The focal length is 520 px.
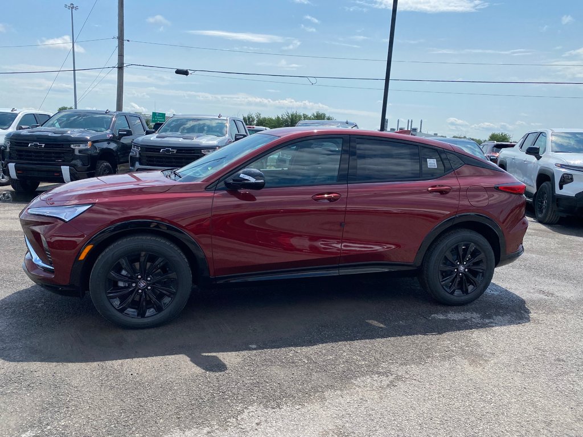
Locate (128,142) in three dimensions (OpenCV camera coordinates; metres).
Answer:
(-3.96, -1.84, 12.53)

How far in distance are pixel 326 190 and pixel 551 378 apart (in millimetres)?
2274

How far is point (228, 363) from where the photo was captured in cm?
377

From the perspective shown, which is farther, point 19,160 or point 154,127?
point 154,127

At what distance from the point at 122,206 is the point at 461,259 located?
126 inches

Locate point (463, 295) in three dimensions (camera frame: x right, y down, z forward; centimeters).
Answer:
(171, 76, 514)

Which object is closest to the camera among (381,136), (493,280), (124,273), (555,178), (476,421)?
(476,421)

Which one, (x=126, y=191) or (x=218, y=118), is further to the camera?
(x=218, y=118)

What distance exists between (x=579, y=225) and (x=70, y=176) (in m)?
10.5

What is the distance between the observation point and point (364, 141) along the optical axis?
4875 mm

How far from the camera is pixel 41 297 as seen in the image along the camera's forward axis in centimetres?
487

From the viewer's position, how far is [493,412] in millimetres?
3240

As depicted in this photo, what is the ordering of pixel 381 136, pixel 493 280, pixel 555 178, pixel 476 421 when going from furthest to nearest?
pixel 555 178 > pixel 493 280 > pixel 381 136 > pixel 476 421

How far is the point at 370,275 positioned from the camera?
16.0ft

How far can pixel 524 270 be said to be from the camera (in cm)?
670

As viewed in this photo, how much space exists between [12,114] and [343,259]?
12538 mm

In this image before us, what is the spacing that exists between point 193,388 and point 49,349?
4.15 ft

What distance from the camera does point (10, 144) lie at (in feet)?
34.8

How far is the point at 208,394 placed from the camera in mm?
3332

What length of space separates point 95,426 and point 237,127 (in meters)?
10.1

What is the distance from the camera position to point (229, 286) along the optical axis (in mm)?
4480

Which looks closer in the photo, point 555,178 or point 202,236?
point 202,236

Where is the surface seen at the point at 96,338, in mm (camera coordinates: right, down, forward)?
(-1540, 951, 4078)
